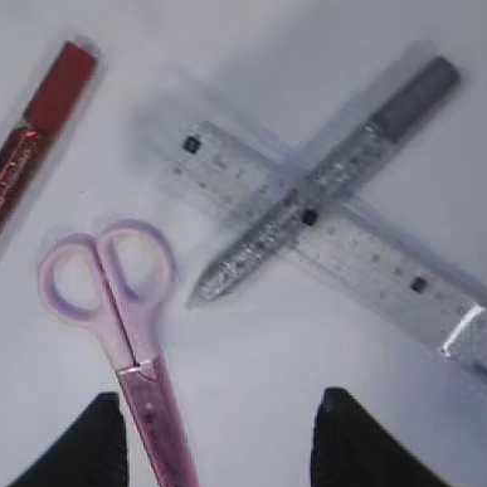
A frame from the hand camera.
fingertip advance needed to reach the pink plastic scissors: 12.1cm
